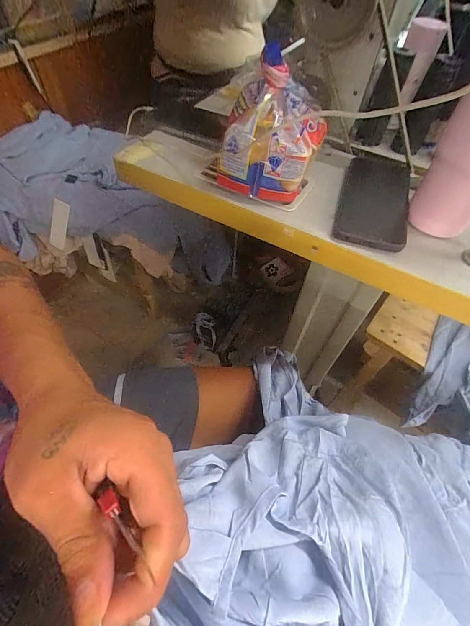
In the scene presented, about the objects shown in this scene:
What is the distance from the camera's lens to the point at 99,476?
0.16m

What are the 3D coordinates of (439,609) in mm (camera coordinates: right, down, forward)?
(164, 238, 257)

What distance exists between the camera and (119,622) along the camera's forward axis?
13.2 cm

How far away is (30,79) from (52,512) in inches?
38.35

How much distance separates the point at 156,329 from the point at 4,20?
894 mm

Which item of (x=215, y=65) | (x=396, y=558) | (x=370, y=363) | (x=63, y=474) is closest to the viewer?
(x=63, y=474)

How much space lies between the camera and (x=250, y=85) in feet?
1.18

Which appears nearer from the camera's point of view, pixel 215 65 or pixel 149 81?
pixel 215 65

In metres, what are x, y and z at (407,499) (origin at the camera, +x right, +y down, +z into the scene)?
(0.185, 0.200, 0.343)

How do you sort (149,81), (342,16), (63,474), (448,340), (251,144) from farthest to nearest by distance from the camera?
1. (149,81)
2. (448,340)
3. (342,16)
4. (251,144)
5. (63,474)

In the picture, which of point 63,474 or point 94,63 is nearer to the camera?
point 63,474

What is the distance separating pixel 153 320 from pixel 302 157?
964 mm

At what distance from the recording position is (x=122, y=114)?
91.6 cm

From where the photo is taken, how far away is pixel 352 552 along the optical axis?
0.26 m

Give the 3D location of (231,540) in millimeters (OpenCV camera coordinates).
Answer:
(-2, 172, 242)

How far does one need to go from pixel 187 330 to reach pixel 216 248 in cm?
31.2

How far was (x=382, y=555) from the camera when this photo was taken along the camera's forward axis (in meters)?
0.26

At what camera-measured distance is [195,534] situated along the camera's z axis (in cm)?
23.6

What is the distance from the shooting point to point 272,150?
0.35 m

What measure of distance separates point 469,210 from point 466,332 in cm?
36.0

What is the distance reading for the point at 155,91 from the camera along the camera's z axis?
86.2 centimetres

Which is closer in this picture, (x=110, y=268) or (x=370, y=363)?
(x=370, y=363)

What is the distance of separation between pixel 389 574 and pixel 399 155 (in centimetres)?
50.9
